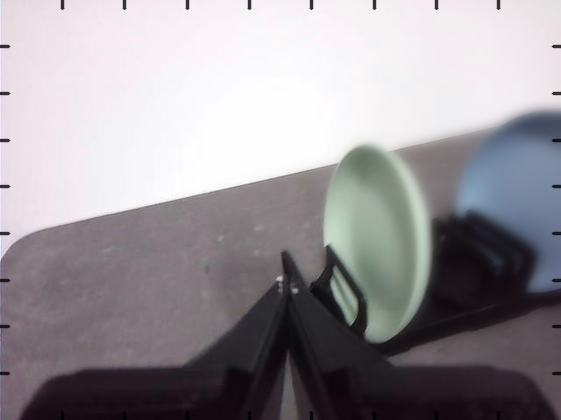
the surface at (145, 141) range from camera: 74.4 cm.
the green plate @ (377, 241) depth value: 41.9 cm.
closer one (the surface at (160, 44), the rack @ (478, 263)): The rack @ (478, 263).
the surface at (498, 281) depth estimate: 40.4 cm.
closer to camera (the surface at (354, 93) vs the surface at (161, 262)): The surface at (161, 262).
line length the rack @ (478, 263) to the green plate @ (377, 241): 10.8 cm.
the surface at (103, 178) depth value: 75.2 cm.
